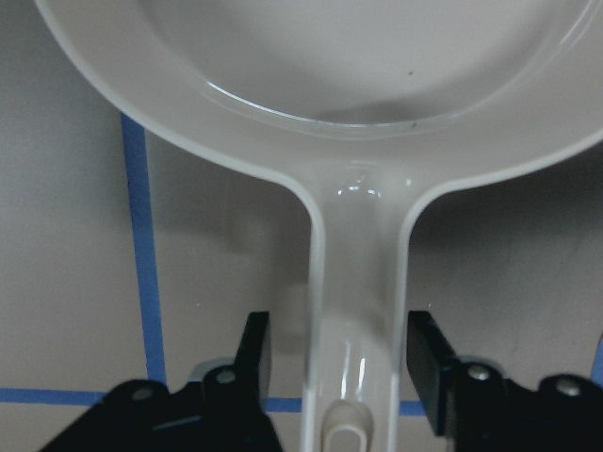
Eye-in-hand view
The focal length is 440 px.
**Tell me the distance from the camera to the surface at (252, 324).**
14 cm

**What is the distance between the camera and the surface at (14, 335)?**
23 cm

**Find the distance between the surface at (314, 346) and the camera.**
16 cm

